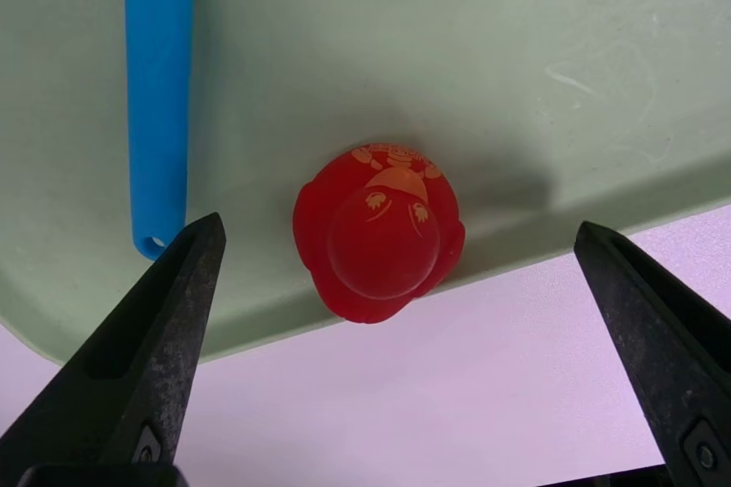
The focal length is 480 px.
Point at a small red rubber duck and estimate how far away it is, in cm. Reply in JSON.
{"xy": [378, 226], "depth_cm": 10.7}
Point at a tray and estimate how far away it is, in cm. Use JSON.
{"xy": [611, 102], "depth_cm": 12.4}
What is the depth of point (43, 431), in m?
0.065
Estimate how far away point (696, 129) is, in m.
0.127
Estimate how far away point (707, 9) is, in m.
0.111
